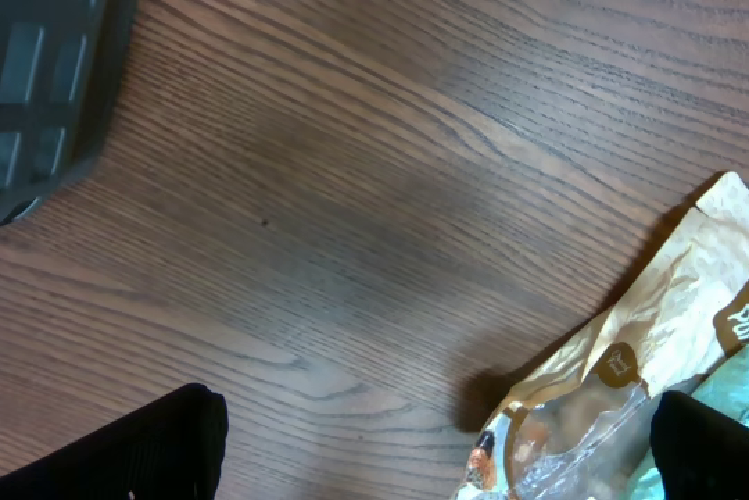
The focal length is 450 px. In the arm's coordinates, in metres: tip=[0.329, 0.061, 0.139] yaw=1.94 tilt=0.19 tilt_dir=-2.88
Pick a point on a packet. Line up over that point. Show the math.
Packet: at (724, 286)
Going straight down, the gripper lands at: (426, 242)
Gap right in the picture ≈ 0.147 m
Gap up in the picture ≈ -0.016 m
Picture right, in the arm's axes = (cos(yaw), sin(yaw)) = (cos(1.94), sin(1.94)) = (-0.361, 0.933)
Picture up, in the arm's axes = (-sin(yaw), cos(yaw)) = (-0.933, -0.361)
Move = gap right · picture right + gap up · picture up = 0.147 · (-0.361, 0.933) + (-0.016) · (-0.933, -0.361) = (-0.038, 0.143) m
Goal = tip + move = (0.329, 0.061) + (-0.038, 0.143) = (0.291, 0.204) m
Length of the move = √((-0.038)² + 0.143²) = 0.148 m
Already lined up (within 0.02 m)? 0.148 ≥ 0.02, so no
